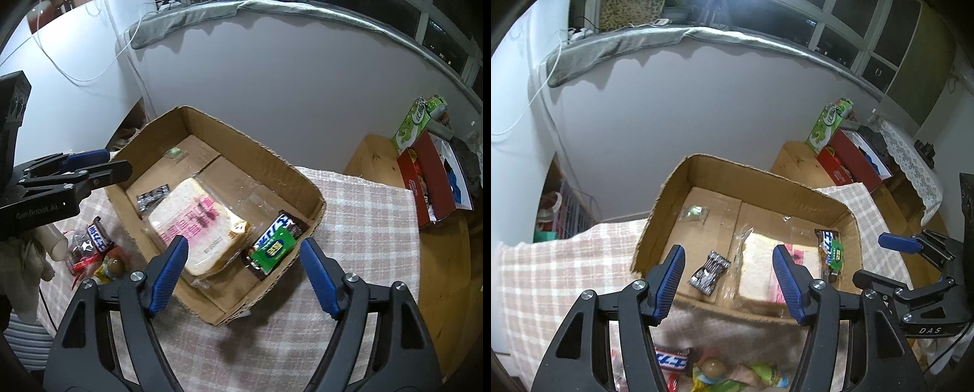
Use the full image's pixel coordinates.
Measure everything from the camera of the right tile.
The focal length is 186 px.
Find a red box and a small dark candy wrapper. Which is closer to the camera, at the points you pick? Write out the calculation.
Red box: at (850, 159), depth ≈ 66.2 cm
Small dark candy wrapper: at (710, 271), depth ≈ 19.6 cm
Depths: 19.6 < 66.2
Closer: small dark candy wrapper
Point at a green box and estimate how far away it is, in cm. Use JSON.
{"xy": [827, 123], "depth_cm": 71.2}
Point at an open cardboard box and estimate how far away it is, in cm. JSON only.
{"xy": [683, 178], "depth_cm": 24.2}
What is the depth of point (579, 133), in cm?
42.0
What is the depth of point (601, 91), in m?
0.357
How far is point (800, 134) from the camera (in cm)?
80.5
